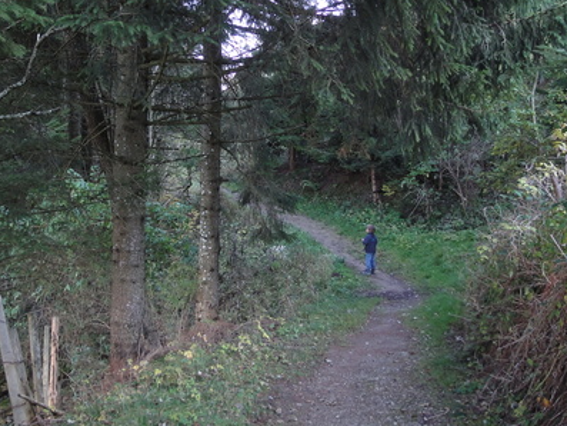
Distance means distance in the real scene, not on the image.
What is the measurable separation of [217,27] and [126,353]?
486cm

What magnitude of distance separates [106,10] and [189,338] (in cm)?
511

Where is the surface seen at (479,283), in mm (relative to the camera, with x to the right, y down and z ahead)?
(2985, 1073, 8303)

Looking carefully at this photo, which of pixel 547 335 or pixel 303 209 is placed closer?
pixel 547 335

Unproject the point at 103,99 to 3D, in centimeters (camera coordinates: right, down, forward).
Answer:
(-277, -175, 790)

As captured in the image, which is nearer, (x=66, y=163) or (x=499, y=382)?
(x=499, y=382)

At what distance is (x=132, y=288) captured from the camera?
7741mm

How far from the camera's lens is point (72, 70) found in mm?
7643

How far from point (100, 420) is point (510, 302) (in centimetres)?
507

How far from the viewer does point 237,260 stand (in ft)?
41.6

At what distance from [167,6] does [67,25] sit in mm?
1241

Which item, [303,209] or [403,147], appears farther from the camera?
[303,209]

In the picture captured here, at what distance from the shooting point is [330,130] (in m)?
9.38

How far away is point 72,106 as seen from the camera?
7.78 metres

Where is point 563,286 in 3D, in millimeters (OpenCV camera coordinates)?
(2773, 723, 5426)

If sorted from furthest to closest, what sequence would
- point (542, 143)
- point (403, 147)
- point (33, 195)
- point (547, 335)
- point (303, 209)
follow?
point (303, 209) → point (542, 143) → point (403, 147) → point (33, 195) → point (547, 335)

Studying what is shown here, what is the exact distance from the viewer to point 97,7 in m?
5.49

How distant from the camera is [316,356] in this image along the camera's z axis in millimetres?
8379

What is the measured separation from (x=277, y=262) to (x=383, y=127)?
598 centimetres

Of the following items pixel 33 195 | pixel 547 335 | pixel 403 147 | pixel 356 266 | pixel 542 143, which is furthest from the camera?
pixel 356 266

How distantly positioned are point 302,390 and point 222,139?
476 centimetres

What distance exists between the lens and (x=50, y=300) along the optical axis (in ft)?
33.2

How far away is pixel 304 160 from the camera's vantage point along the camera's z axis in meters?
31.4
